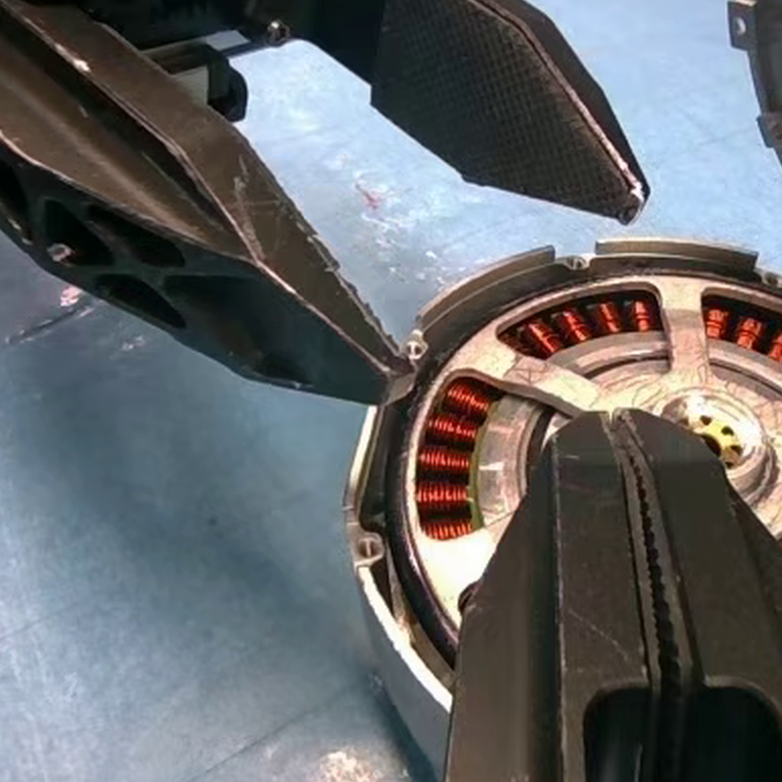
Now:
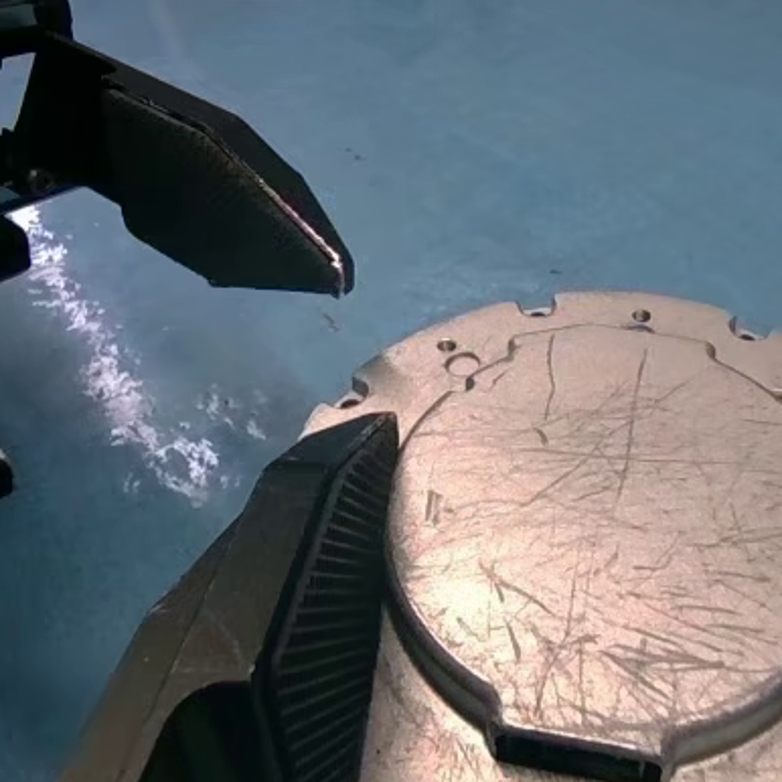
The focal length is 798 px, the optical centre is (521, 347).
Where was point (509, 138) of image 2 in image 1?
hidden
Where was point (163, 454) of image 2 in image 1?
hidden
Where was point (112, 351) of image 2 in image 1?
hidden
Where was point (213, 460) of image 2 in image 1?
hidden
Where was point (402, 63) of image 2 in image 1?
out of view
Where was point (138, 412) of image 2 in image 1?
hidden
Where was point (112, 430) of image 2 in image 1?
hidden
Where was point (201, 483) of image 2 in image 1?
hidden
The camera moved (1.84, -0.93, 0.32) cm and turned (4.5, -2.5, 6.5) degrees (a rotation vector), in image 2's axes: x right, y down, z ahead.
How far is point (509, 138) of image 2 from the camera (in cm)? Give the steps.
Match in image 1: hidden, so can't triangulate
Depth by eye ~ 26.4 cm
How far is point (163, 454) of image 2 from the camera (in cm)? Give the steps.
Match in image 1: hidden, so can't triangulate
Depth by eye ~ 16.4 cm
